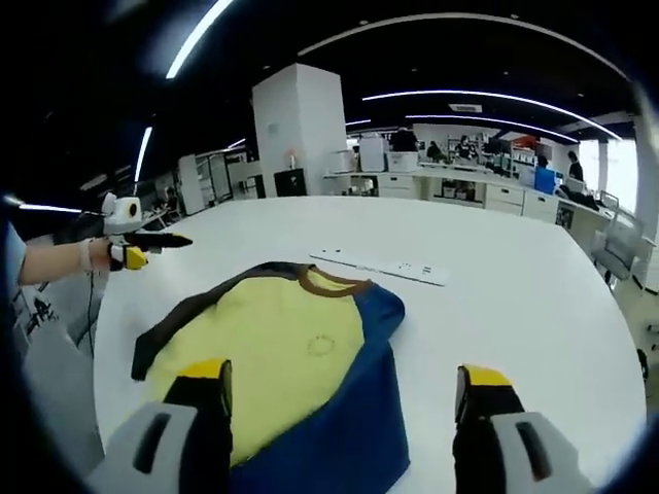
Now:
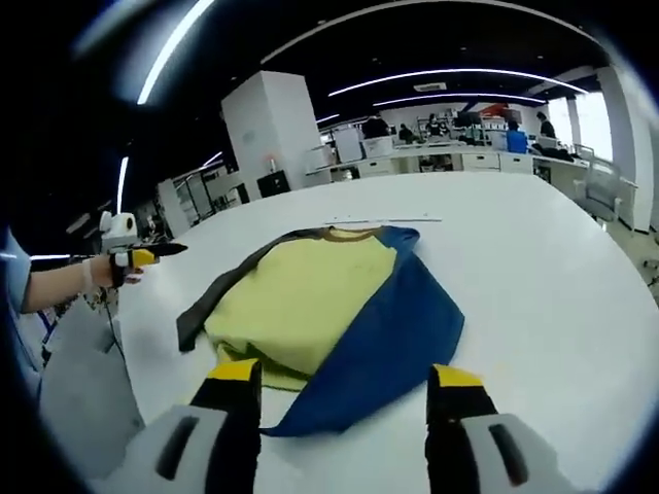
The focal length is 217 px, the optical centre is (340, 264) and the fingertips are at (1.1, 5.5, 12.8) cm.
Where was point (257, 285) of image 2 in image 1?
[215, 327]
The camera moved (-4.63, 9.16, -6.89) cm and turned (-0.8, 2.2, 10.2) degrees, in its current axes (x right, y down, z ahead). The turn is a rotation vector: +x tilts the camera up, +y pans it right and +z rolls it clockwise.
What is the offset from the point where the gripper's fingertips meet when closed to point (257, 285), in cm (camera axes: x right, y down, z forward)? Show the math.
Match in image 1: (215, 327)
Lens distortion: too large to triangulate
Depth by eye ~ 33.6 cm
Right of the camera ~ -13.6 cm
Down from the camera ~ 3.4 cm
From the fingertips = (right, down, depth) - fingertips = (-13.6, 3.4, 33.6) - (1.1, 5.5, 12.8) = (-14.7, -2.1, 20.8) cm
Would closing now pinch that exact spot? no
